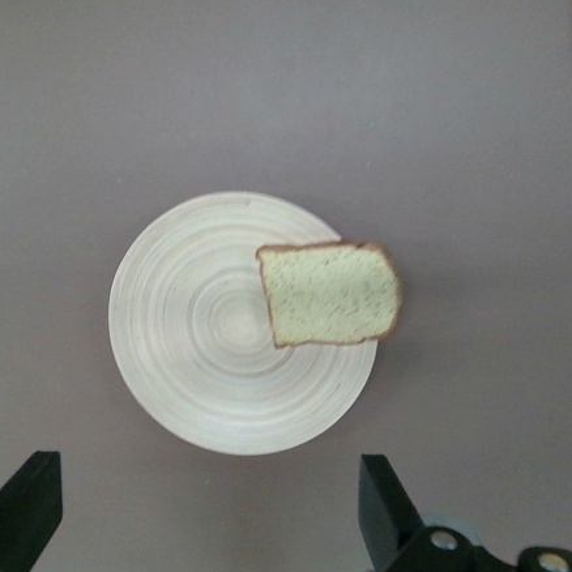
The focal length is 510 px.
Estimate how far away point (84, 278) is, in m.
0.61
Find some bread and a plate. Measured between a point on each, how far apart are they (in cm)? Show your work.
Bread: pixel (329, 297), depth ≈ 52.3 cm
Plate: pixel (214, 384), depth ≈ 59.6 cm
Offset in the image plane ≈ 16.3 cm
Depth offset = 59.6 - 52.3 = 7.3 cm
Straight-line distance = √(offset in the image plane² + depth offset²) = √(16.3² + 7.3²) = 17.9 cm
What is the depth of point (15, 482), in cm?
13.2
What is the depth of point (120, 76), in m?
0.56
